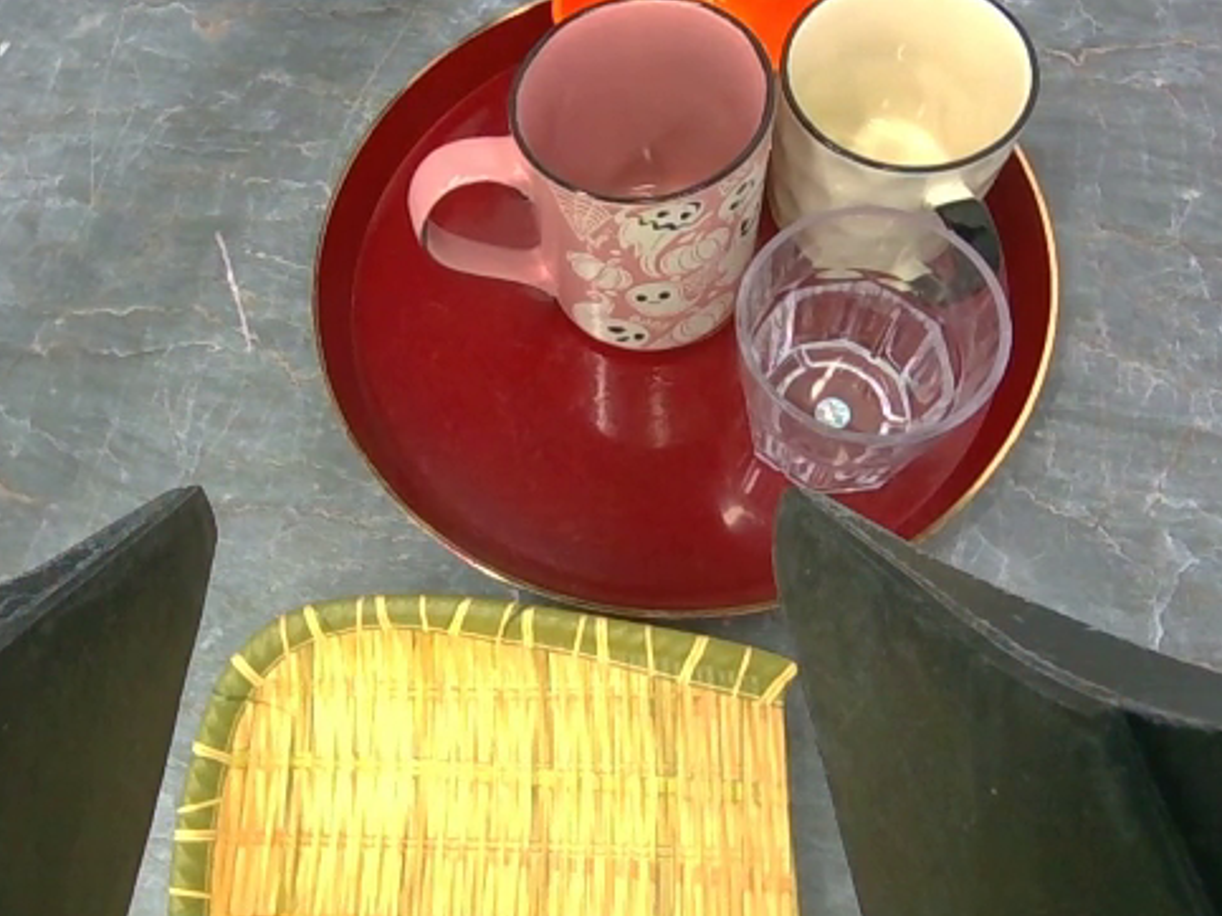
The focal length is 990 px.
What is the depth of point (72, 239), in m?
0.495
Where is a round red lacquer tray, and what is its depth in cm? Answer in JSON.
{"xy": [585, 471], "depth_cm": 40.0}
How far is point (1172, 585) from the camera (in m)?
0.354
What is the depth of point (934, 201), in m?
0.341
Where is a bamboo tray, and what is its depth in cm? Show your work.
Location: (449, 788)
Edges: (185, 788), (785, 788)
Apparent size = 785 − 185 = 600 px
True size ≈ 20.6 cm
Depth = focal length × true size / apparent size = 990 × 20.6 / 600 = 34.0 cm
